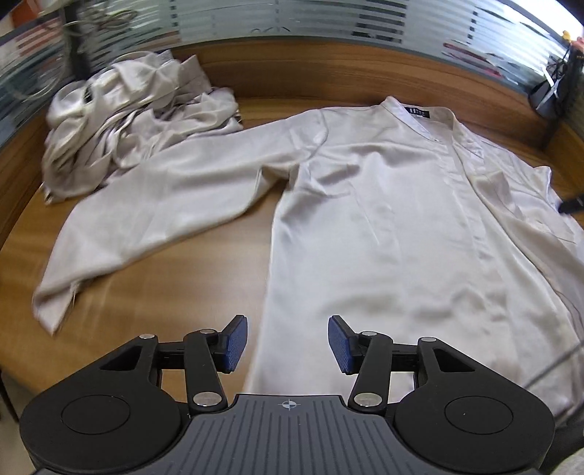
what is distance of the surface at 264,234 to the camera approximately 11.0 in
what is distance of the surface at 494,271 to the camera approximately 9.3 in
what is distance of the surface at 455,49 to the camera approximately 12.8 in
